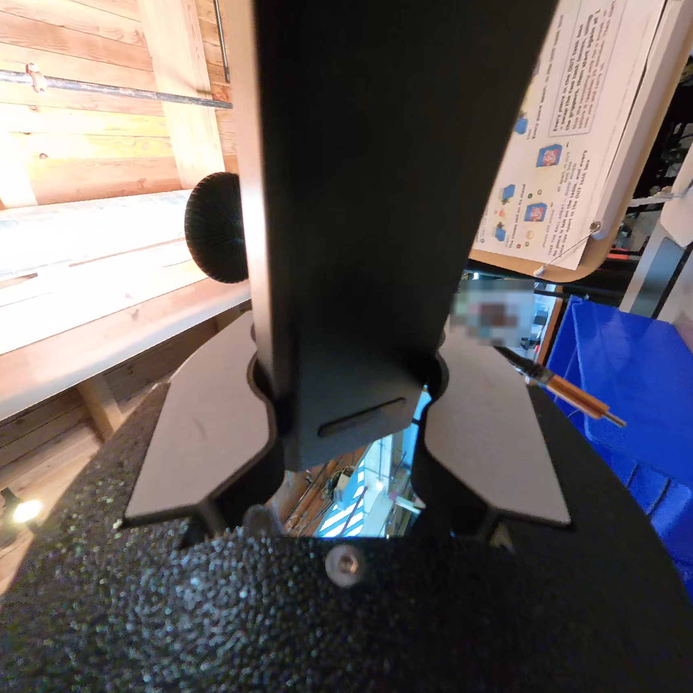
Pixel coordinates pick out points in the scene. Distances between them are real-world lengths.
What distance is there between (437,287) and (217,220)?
1.287 meters

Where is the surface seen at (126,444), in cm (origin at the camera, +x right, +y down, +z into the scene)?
(-4.8, 2.1, 7.3)

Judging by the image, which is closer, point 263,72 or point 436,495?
point 263,72

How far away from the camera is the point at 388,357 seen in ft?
0.276

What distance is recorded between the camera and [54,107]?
188.0 centimetres

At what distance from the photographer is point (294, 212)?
5.1 cm

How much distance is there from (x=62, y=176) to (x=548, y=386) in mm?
2799

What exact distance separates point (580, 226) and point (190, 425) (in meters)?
0.458

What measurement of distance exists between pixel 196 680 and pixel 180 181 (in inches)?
126.47

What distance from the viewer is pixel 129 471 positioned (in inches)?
2.64

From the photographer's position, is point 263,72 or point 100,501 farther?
point 100,501

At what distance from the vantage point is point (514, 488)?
2.51 inches

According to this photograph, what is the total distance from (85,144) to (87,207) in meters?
0.933

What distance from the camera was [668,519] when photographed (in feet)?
0.670

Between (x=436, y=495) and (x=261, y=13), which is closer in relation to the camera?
(x=261, y=13)

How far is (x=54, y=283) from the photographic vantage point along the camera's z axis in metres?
1.598

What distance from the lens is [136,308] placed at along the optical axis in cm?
204.6

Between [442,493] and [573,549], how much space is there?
2.3 cm

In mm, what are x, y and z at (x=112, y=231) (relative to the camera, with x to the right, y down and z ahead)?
(-1132, -556, 1582)

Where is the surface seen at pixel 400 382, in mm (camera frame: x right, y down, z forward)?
(16, 10, 94)

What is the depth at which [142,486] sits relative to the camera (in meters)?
0.064
